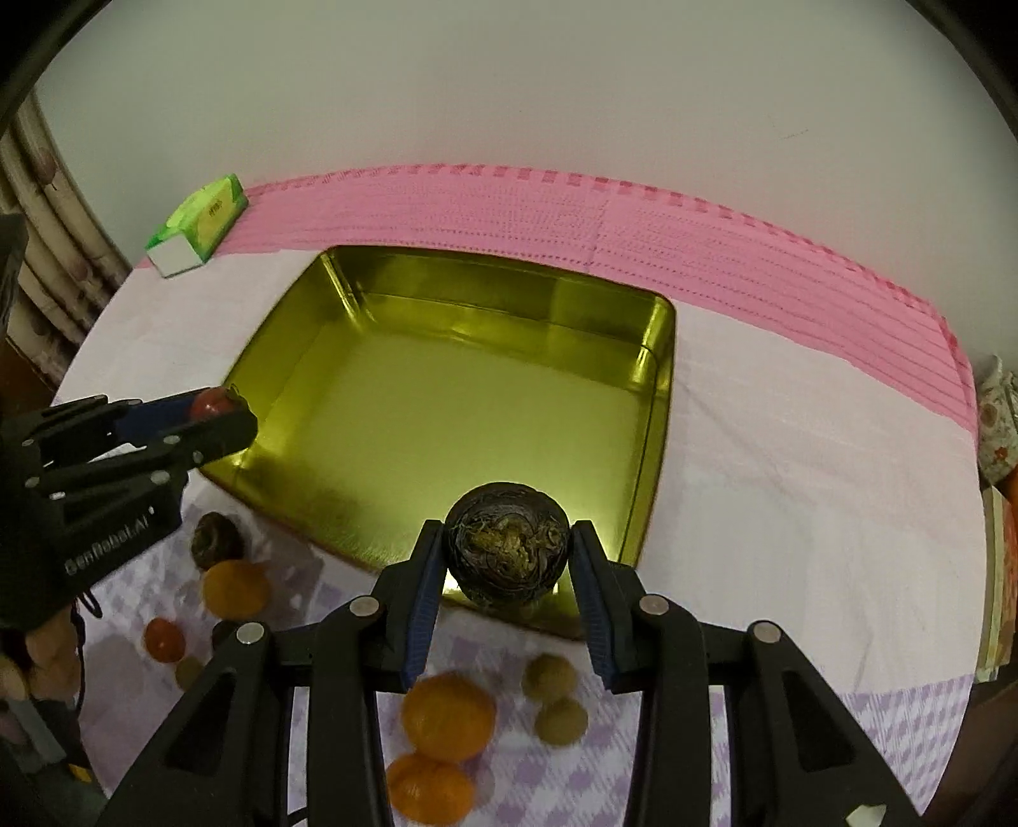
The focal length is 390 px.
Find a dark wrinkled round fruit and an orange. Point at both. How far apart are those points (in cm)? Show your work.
Dark wrinkled round fruit: at (507, 532), depth ≈ 10.5 cm
Orange: at (446, 713), depth ≈ 13.0 cm
Difference in the image plane ≈ 9.1 cm
Depth difference = 13.0 - 10.5 = 2.5 cm
Total distance = √(difference in the image plane² + depth difference²) = √(9.1² + 2.5²) = 9.4 cm
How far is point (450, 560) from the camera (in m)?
0.111
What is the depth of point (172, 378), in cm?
26.1
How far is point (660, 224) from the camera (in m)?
0.296
